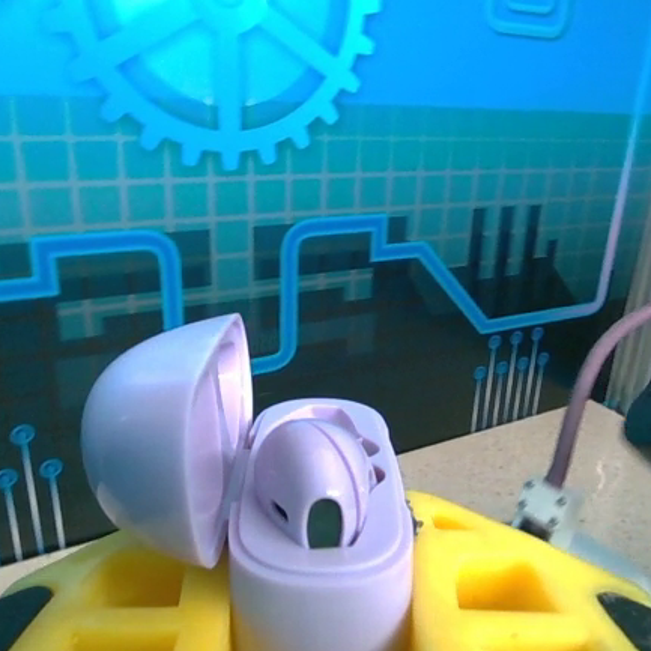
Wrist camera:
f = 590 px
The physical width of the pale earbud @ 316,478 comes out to 0.5 inches.
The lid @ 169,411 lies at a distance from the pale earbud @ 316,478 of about 0.7 inches.
